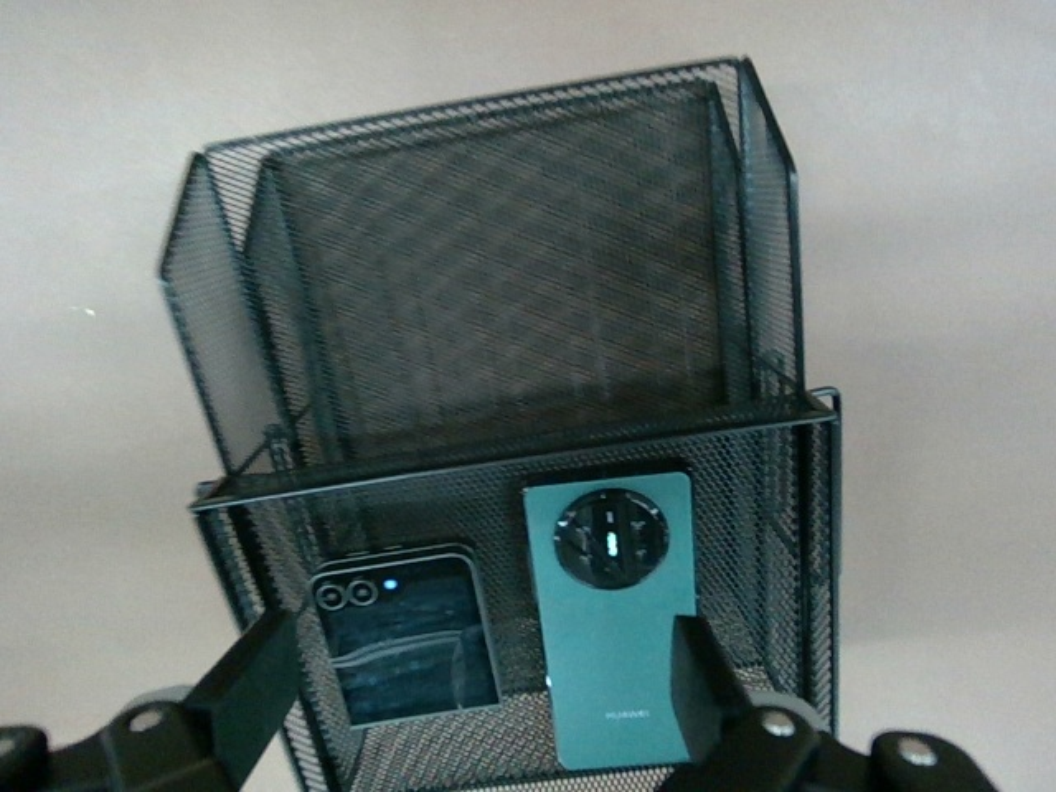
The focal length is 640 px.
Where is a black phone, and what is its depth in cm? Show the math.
Pixel: (405, 637)
Edge pixels: (331, 651), (483, 622)
Size in the image = sqrt((483 - 331)^2 + (651 - 622)^2) = 155 px
True size: about 6.9 cm
Distance = focal length * true size / size in the image = 640 * 6.9 / 155 = 28.5 cm
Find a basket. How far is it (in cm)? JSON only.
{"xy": [497, 249], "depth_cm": 36.0}
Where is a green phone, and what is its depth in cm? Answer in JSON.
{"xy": [619, 637], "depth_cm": 28.0}
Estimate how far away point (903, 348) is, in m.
0.380
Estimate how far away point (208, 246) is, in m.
0.275
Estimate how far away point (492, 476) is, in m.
0.268
